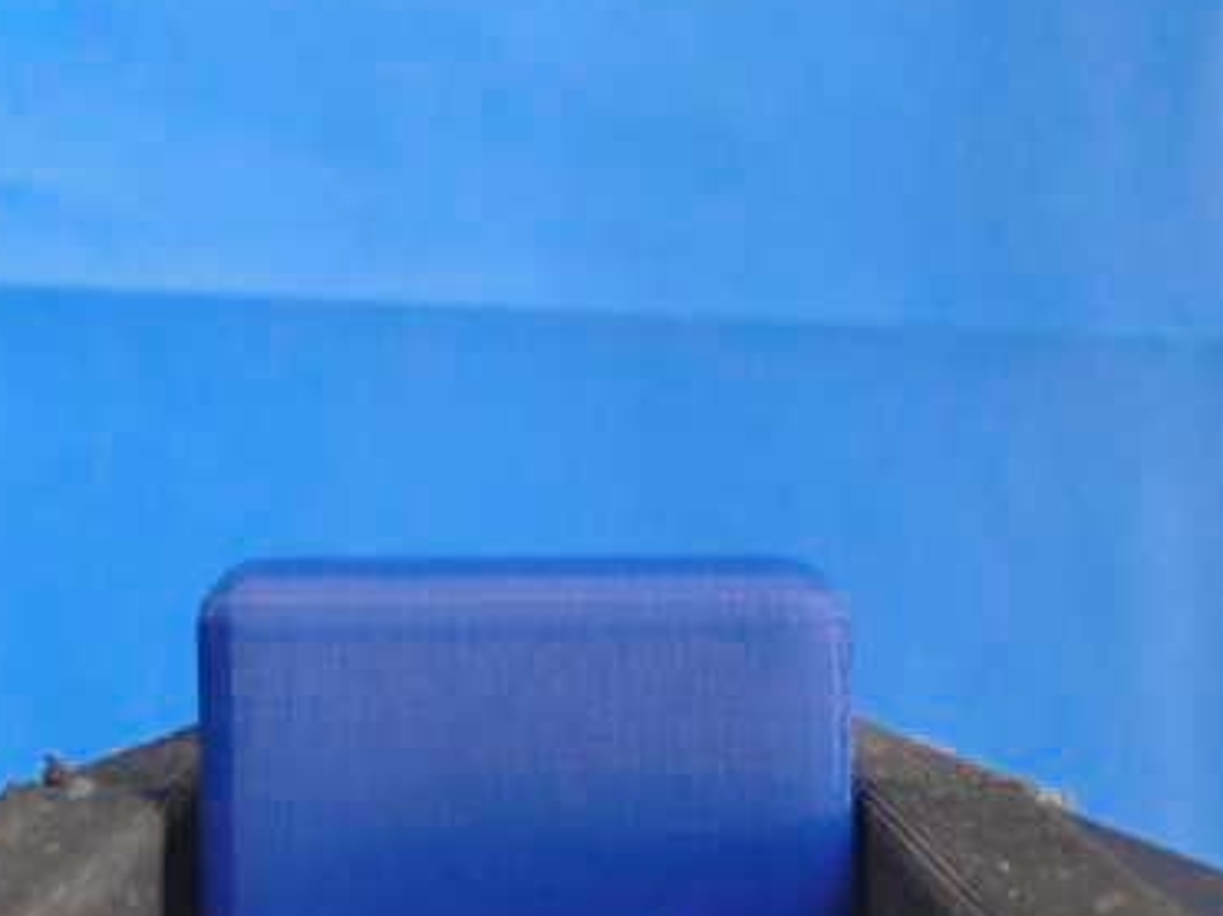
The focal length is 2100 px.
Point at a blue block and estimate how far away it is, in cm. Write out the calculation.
Location: (522, 878)
Edges: (202, 879), (848, 879)
Apparent size = 848 - 202 = 646 px
Physical size ~ 4.2 cm
Depth = focal length * physical size / apparent size = 2100 * 4.2 / 646 = 13.7 cm
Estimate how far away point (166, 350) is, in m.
0.372
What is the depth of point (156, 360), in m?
0.372
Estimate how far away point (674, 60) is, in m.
0.378
